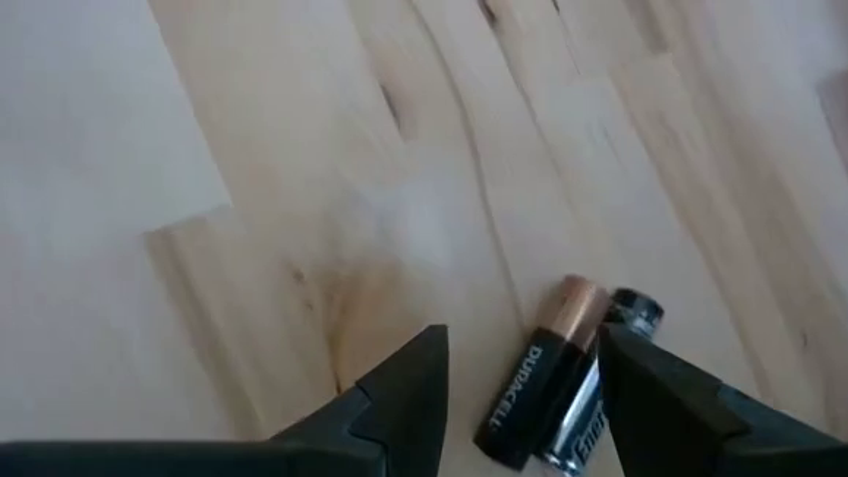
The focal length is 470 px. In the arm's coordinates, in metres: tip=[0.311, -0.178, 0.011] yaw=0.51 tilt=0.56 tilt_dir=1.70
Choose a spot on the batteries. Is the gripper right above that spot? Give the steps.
Batteries: at (564, 376)
Going straight down, the gripper lands at: (505, 346)
Gap right in the image ≈ 0.012 m
Gap up in the image ≈ -0.008 m
Image right, in the arm's axes = (cos(yaw), sin(yaw)) = (cos(0.51), sin(0.51)) = (0.873, 0.488)
Image up, in the arm's axes = (-sin(yaw), cos(yaw)) = (-0.488, 0.873)
Move = gap right * image right + gap up * image up = 0.012 * (0.873, 0.488) + (-0.008) * (-0.488, 0.873) = (0.014, -0.001) m
New position = tip + move = (0.311, -0.178) + (0.014, -0.001) = (0.325, -0.179) m
Length of the move = sqrt(0.014^2 + (-0.001)^2) = 0.014 m
Lined up (within 0.02 m)? 0.014 < 0.02, so yes
